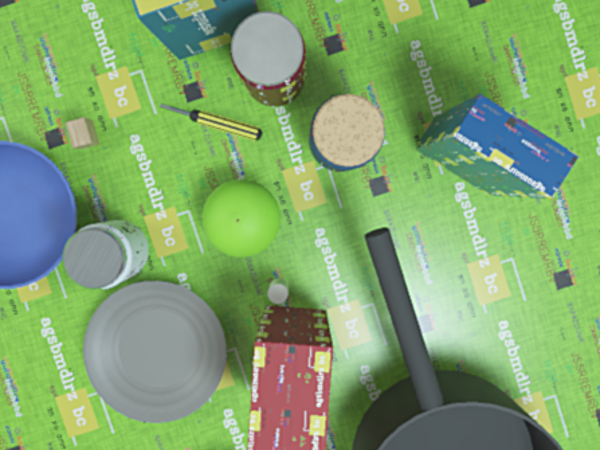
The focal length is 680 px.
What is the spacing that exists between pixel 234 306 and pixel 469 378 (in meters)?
0.250

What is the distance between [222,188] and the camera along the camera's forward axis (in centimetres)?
64.6

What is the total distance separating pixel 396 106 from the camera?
0.693 metres

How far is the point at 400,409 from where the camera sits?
633mm

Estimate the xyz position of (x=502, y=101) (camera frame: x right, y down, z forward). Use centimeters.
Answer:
(20.7, -12.6, 69.2)

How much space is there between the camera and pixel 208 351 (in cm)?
69.7

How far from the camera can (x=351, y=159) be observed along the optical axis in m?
0.556

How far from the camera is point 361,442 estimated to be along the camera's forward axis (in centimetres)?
66.2

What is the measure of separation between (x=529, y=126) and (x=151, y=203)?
14.98 inches

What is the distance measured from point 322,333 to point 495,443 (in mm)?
259

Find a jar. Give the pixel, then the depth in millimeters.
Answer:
[270,58], 544 millimeters

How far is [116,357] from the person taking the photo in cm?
70.3

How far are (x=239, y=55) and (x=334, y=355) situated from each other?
0.329 m

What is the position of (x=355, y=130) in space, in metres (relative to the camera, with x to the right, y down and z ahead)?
(0.045, -0.077, 0.555)

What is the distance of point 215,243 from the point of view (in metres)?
0.648
